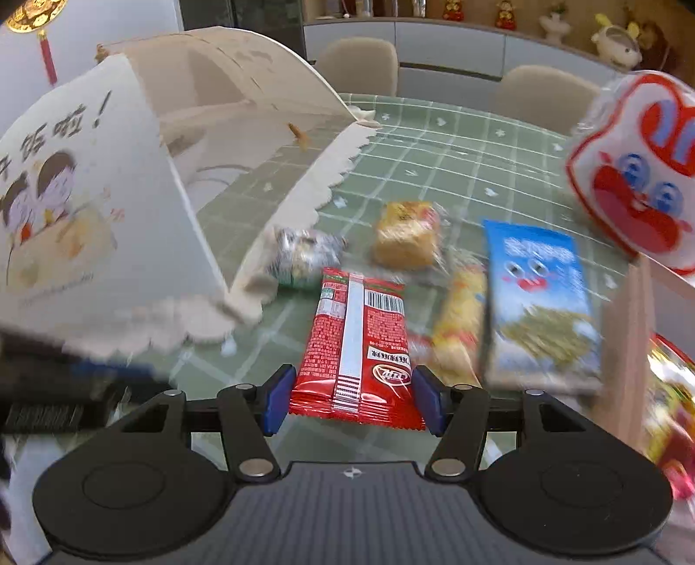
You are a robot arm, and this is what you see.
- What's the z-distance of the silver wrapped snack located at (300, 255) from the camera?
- 267 millimetres
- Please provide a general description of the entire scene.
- A black gripper with blue fingertips reaches over a table on which several packaged items are laid out on a green patterned cloth. A mesh cover with a scalloped edge stands on the left, and a box with colourful packages is partly visible on the right. Beige chairs and a counter decorated with small figurines are in the background.
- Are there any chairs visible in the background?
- Yes, there are.
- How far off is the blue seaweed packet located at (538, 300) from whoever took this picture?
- 207 millimetres
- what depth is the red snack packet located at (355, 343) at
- 149 millimetres
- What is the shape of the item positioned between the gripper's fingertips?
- Roughly rectangular.
